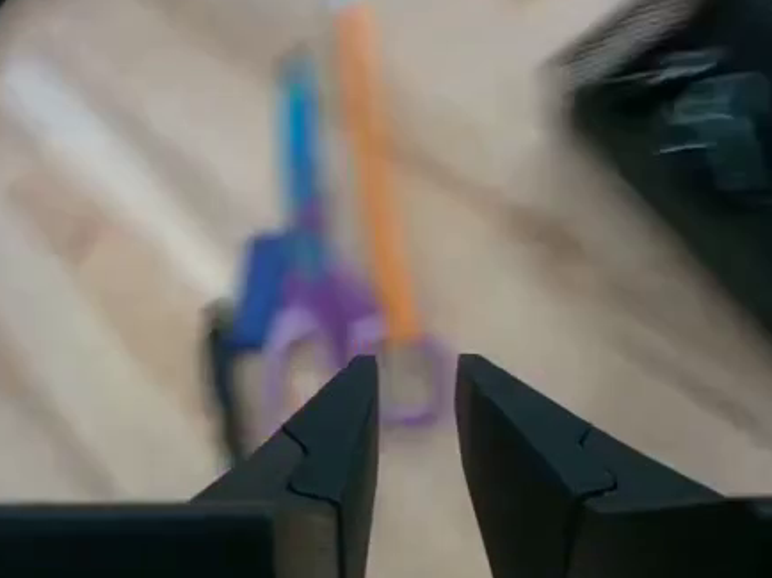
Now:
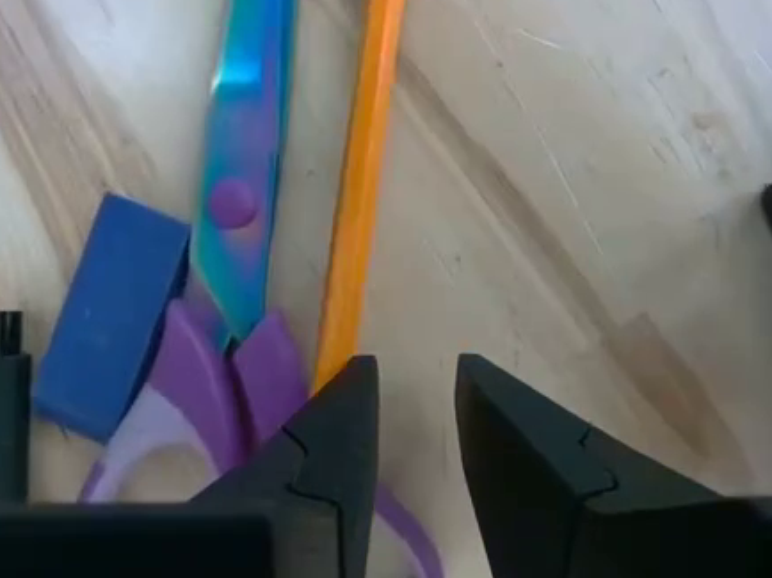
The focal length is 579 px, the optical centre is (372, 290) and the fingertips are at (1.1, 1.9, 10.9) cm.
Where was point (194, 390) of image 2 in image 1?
[305, 296]
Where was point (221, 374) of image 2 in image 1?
[318, 274]
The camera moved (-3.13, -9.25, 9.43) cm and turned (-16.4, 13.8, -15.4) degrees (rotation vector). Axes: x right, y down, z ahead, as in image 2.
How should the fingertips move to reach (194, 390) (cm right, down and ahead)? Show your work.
In image 1: (305, 296)
Lens distortion: small
With the camera's turn undone = (305, 296) rotated by (16.4, -13.8, 15.4) degrees = (176, 82)
Parallax in y = 82 - 390 = -308 px
Pixels from centre = 82 - 290 = -208 px
Depth = (focal length × move down - pixels from centre × move ahead) / parallax = (579 × (-9.25) - (-208) × 9.43) / (-308) = (-5355.75 - (-1961.44)) / (-308) = -3394.31 / (-308) = 11.0 cm
Right of the camera = (x - centre x) × depth / focal length = (194 - 372) × 11.0 / 579 = -3.4 cm
Down from the camera = (y - centre y) × depth / focal length = (390 - 290) × 11.0 / 579 = 1.9 cm
Offset = (right, down, depth) - fingertips = (-3.4, 1.9, 11.0) - (1.1, 1.9, 10.9) = (-4.5, 0.0, 0.1) cm
Would closing now pinch that exact spot? maybe
